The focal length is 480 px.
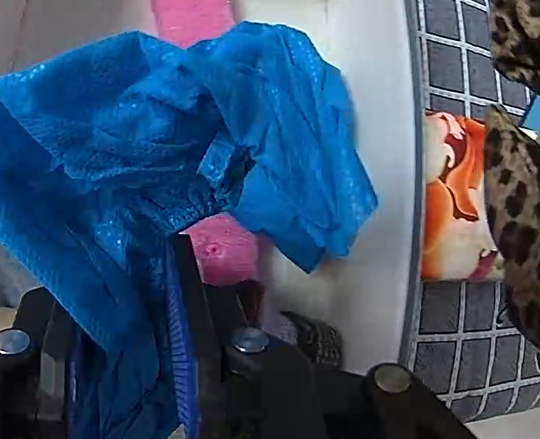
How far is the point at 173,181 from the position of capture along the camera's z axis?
9.6cm

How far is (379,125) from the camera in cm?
23.6

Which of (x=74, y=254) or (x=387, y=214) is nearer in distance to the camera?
(x=74, y=254)

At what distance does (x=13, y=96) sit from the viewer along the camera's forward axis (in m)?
0.071

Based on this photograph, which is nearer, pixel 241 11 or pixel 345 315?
pixel 345 315

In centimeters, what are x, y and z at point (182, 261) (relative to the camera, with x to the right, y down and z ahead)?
(-1.8, 0.9, 10.1)

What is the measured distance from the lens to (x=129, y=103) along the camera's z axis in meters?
0.082

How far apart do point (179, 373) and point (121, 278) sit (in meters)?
0.025

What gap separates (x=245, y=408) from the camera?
7.6cm

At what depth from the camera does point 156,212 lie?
0.330ft

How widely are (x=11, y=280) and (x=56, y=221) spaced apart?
0.419ft

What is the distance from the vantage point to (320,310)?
0.914 feet

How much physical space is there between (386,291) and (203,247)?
0.095 metres

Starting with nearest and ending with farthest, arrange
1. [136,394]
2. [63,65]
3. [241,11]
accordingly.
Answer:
[63,65] < [136,394] < [241,11]

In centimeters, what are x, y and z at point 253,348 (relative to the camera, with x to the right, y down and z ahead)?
(-0.2, 2.3, 8.4)

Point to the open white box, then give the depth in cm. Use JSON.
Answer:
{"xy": [370, 7], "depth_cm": 24.4}

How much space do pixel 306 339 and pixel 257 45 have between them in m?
0.169

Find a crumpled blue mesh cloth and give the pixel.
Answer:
[155, 146]

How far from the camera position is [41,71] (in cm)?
7.1
